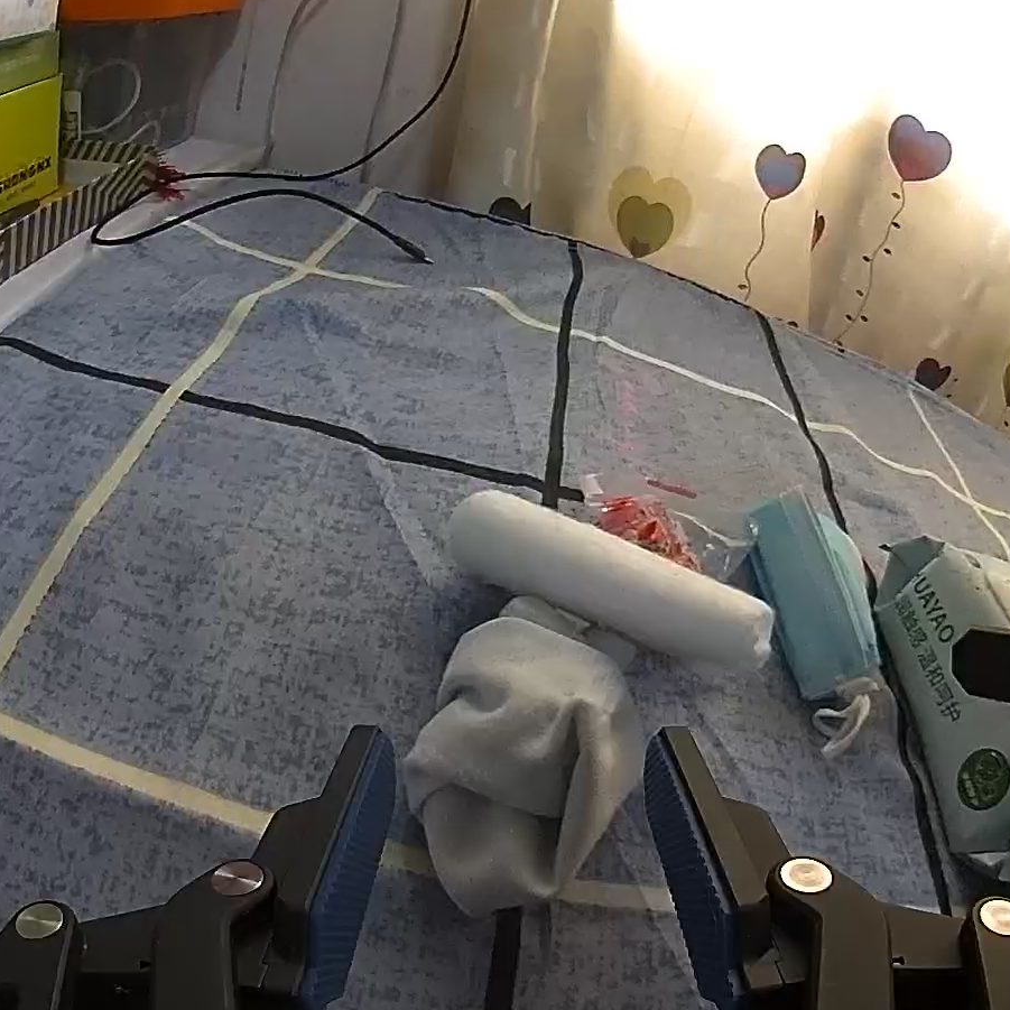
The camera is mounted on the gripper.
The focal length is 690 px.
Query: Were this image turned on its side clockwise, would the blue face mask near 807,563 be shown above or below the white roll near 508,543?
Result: Below.
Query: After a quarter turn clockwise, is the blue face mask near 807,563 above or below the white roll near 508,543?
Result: Below.
